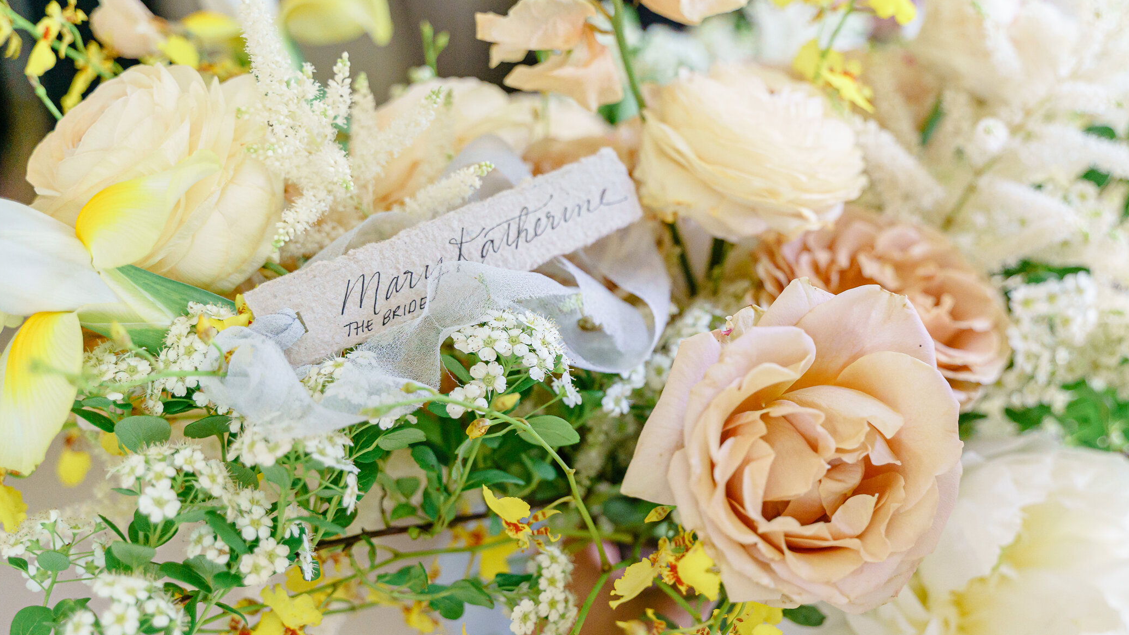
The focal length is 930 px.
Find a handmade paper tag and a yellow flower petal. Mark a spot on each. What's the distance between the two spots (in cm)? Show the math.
Handmade paper tag: at (447, 242), depth ≈ 23.6 cm
Yellow flower petal: at (138, 212), depth ≈ 20.6 cm
Difference in the image plane ≈ 6.1 cm
Depth difference = 23.6 − 20.6 = 3.0 cm
Distance = √(difference in the image plane² + depth difference²) = √(6.1² + 3.0²) = 6.8 cm
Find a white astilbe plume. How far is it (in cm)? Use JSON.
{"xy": [295, 120], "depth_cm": 23.1}
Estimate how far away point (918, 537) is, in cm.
20.5
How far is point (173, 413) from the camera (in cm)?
21.9
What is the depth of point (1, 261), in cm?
19.5
